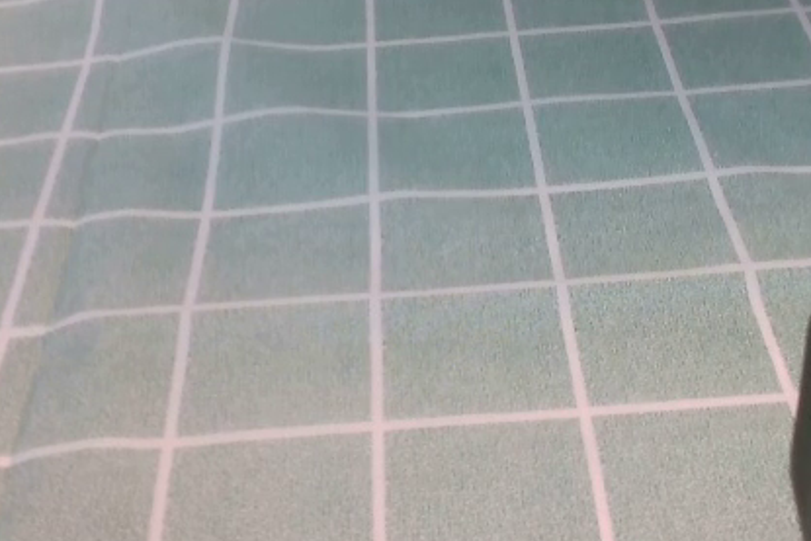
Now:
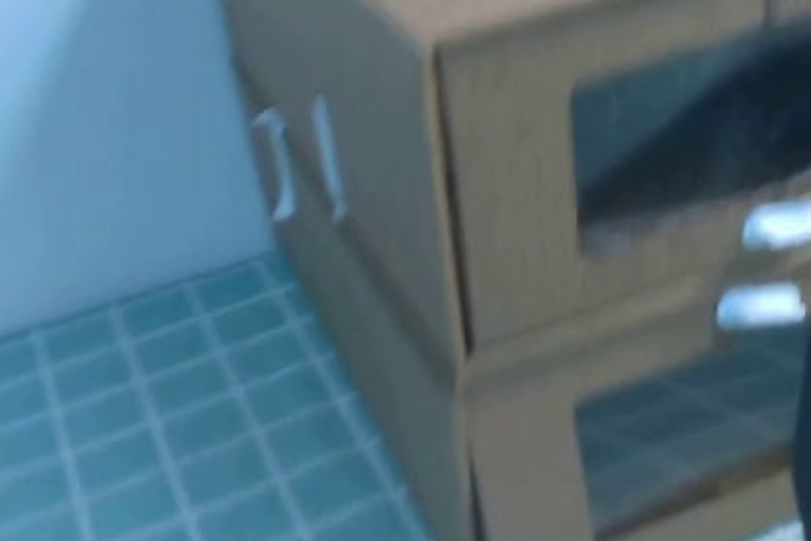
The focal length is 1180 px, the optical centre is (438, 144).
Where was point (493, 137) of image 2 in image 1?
out of view
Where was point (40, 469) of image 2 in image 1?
out of view
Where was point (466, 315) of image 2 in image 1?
out of view
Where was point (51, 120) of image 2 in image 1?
out of view
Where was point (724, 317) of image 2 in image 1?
out of view
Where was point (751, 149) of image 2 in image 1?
out of view
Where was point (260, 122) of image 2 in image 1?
out of view
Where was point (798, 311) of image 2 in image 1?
out of view
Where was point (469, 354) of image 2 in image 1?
out of view
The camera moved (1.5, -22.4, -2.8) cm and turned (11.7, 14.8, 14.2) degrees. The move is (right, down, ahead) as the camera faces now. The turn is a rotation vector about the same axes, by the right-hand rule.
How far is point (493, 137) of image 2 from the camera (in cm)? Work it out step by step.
In image 1: out of view, so can't triangulate
Estimated depth: about 39.1 cm
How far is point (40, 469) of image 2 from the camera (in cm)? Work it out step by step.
In image 1: out of view, so can't triangulate
Estimated depth: about 61.7 cm
